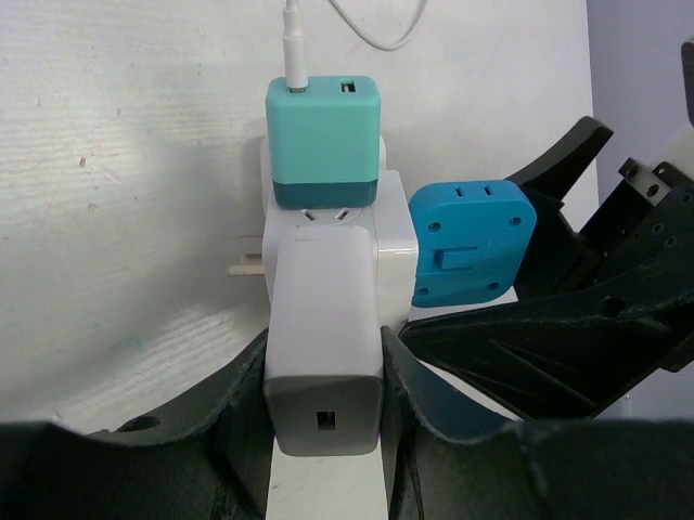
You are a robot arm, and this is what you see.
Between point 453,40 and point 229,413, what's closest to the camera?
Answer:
point 229,413
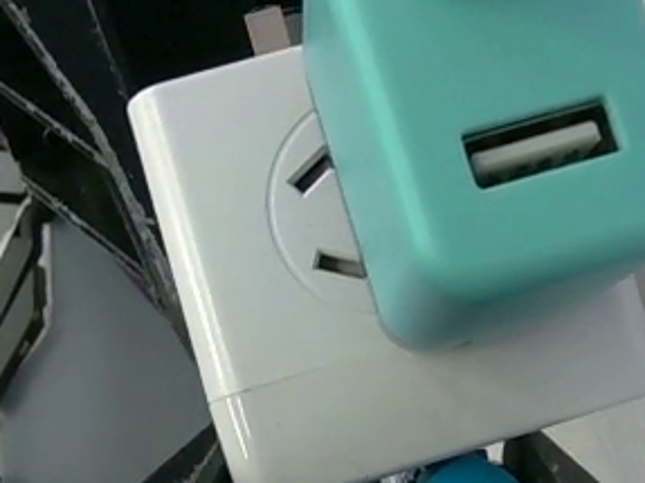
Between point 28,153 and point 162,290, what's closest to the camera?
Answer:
point 162,290
